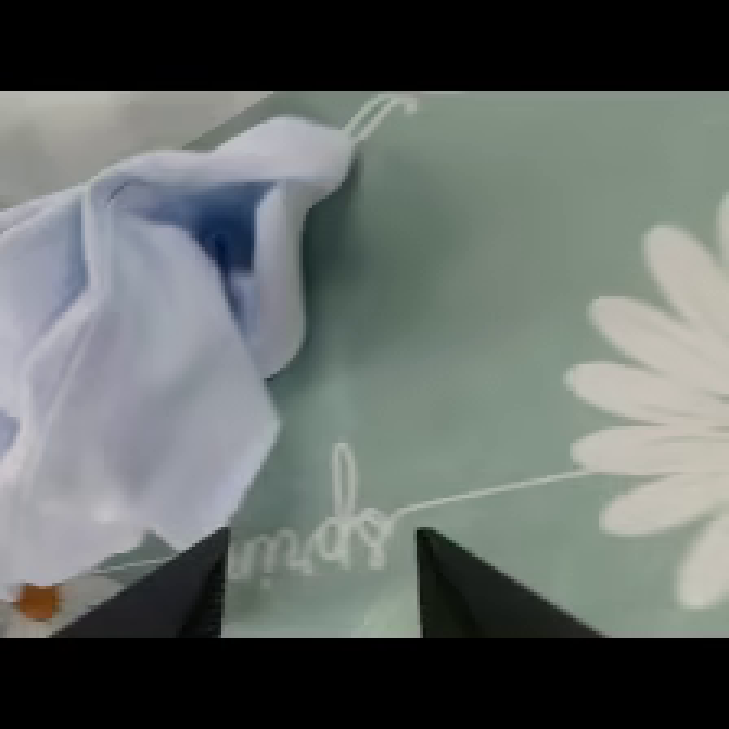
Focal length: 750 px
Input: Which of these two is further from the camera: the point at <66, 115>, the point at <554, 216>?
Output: The point at <66, 115>.
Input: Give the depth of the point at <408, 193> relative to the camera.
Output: About 224 millimeters.
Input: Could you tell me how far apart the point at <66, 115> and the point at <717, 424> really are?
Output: About 237 millimeters.
